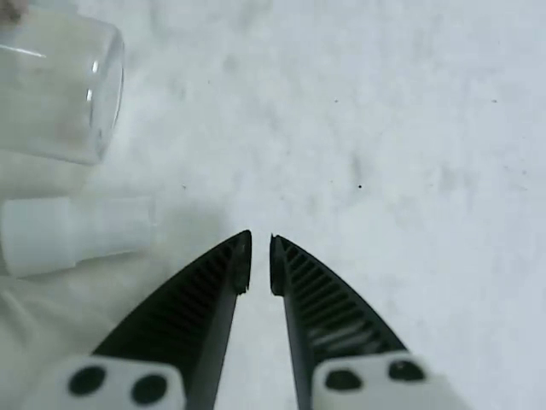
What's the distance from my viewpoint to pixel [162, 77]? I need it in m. approx. 0.154 m
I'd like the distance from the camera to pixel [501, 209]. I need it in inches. approx. 7.4 in
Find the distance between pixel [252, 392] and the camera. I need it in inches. approx. 5.7 in
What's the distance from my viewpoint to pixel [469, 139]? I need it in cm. approx. 19.0 cm
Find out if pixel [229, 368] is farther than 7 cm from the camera yep
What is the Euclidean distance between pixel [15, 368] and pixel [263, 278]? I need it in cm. approx. 9.3 cm
